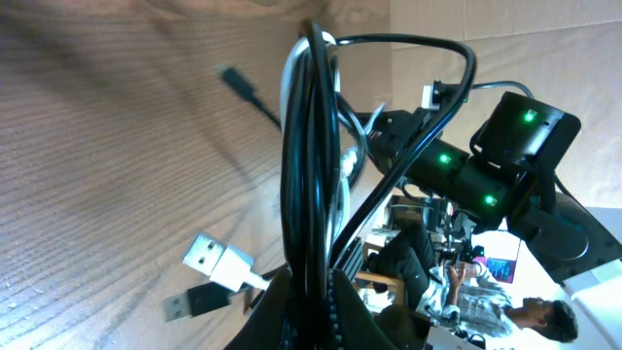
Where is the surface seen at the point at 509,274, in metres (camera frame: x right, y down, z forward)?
(1.582, 0.798, 2.518)

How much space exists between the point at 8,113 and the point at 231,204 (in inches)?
7.18

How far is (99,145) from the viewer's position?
19.9 cm

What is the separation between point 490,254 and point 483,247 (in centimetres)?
8.9

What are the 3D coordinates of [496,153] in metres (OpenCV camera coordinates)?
(0.173, -0.021, 0.297)

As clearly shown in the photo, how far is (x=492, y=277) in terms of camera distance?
2285mm

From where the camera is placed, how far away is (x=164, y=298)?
9.90 inches

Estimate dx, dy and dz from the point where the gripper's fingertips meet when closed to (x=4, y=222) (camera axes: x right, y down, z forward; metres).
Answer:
(-0.158, -0.010, 0.065)

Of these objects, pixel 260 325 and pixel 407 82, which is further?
pixel 407 82

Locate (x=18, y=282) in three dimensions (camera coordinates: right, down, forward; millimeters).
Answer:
(-158, 57, 168)

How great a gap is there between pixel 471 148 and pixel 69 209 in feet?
1.150

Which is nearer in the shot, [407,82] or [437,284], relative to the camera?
[407,82]

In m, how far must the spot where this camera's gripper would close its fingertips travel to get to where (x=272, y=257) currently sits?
0.303

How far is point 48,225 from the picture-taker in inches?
6.97

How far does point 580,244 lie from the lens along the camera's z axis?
0.882 feet

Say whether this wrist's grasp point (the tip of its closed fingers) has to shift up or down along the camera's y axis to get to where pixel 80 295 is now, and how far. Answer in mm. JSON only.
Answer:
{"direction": "down", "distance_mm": 41}

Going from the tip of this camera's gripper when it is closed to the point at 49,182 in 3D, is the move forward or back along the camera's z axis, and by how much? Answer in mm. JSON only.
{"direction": "forward", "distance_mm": 81}

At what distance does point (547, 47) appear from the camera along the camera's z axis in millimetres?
668

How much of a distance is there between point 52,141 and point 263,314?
18.2 cm

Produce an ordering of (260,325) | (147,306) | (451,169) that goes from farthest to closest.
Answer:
1. (451,169)
2. (147,306)
3. (260,325)

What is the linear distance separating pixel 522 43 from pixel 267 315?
0.840 metres

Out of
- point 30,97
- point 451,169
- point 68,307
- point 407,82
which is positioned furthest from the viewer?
point 407,82

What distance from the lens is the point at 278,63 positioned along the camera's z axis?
1.211ft

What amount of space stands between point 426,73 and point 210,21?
0.659 metres

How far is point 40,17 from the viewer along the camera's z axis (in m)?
0.168

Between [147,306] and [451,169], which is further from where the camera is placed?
[451,169]

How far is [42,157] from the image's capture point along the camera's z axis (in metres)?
0.172
